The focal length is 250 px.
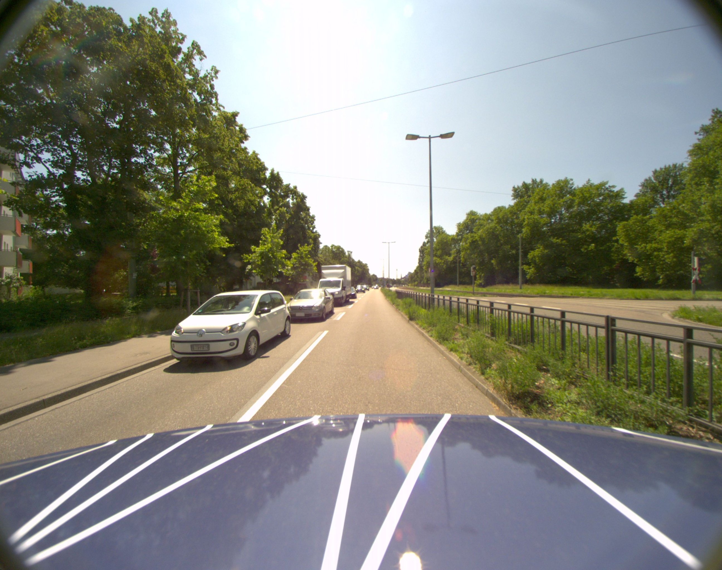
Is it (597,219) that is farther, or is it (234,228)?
(597,219)

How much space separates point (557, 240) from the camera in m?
50.2

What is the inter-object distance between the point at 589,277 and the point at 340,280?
50519mm

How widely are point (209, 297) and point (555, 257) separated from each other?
63689 millimetres

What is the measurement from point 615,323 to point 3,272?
131ft

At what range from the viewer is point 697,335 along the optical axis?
7.96 m

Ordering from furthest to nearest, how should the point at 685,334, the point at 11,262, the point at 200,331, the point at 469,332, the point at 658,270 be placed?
the point at 658,270 > the point at 11,262 > the point at 685,334 > the point at 469,332 > the point at 200,331

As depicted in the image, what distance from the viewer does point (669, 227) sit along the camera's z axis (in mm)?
37748

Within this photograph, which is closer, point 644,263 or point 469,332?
point 469,332

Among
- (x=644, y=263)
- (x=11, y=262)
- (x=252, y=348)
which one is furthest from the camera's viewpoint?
(x=644, y=263)

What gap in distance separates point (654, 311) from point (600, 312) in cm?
250

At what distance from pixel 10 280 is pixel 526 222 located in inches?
2882

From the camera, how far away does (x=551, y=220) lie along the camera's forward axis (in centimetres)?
5483

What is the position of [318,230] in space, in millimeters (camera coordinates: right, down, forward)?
(-7373, -9654, 42816)

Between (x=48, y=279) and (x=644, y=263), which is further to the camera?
(x=48, y=279)

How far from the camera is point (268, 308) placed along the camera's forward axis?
6.91m

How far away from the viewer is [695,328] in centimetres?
896

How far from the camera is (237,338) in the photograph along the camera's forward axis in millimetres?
5173

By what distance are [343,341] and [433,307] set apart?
4.92 meters

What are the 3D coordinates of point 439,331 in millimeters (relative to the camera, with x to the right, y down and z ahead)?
(1900, 1072, 6276)

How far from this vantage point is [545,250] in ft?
165

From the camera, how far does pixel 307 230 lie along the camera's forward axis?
132 ft

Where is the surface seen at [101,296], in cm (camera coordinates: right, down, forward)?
(-1172, 38, 1139)
